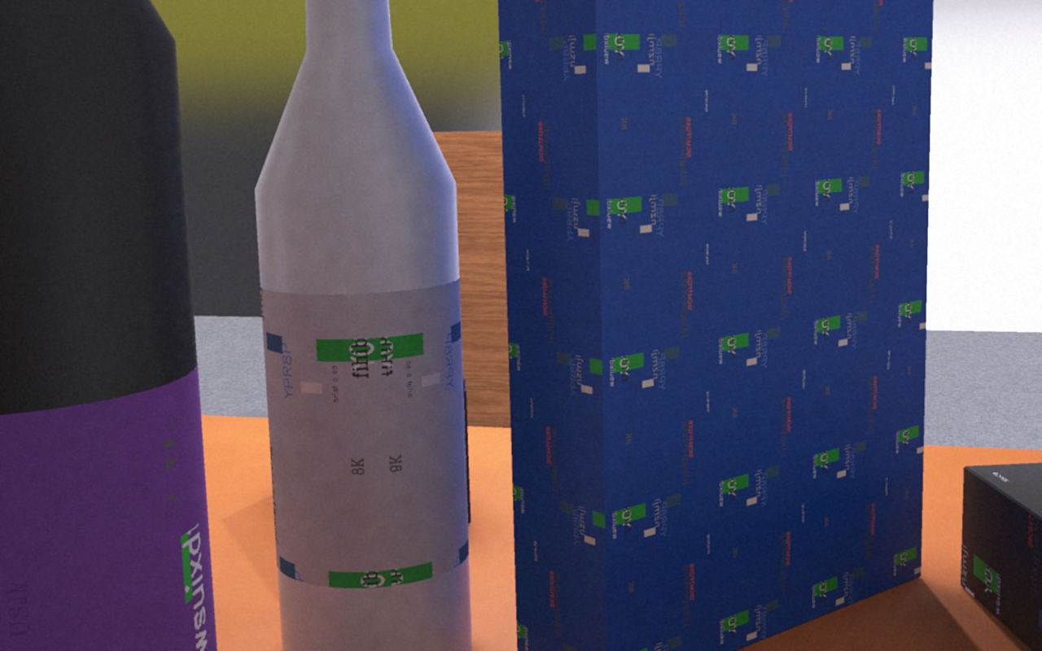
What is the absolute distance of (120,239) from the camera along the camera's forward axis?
0.29m

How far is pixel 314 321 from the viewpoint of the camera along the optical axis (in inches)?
19.19

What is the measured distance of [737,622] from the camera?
20.95 inches

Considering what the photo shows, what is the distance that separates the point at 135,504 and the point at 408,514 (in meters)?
0.21

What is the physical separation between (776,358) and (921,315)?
96 mm

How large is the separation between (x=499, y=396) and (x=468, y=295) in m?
0.18

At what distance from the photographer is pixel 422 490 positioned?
50.3 cm

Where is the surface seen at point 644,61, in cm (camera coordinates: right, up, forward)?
(4.3, 9.1, 46.8)

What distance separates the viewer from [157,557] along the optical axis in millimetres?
307

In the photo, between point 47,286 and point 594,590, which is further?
point 594,590

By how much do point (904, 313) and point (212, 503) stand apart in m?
0.39

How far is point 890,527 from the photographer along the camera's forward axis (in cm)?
59.0

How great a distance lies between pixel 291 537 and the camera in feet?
1.68

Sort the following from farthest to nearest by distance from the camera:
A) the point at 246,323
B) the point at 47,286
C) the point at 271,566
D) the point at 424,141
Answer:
1. the point at 246,323
2. the point at 271,566
3. the point at 424,141
4. the point at 47,286

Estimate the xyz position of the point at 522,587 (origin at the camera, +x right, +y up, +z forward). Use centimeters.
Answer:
(0.0, -10.1, 52.3)

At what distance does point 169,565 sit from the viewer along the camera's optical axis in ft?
1.02

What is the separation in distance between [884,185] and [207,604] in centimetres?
34.6

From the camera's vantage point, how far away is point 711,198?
49.6cm

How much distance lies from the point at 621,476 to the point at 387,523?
0.290ft

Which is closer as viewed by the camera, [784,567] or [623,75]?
[623,75]

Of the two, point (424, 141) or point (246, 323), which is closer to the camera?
point (424, 141)

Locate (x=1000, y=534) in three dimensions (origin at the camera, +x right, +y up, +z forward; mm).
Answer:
(195, -85, 551)

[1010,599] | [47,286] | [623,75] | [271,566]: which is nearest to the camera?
[47,286]
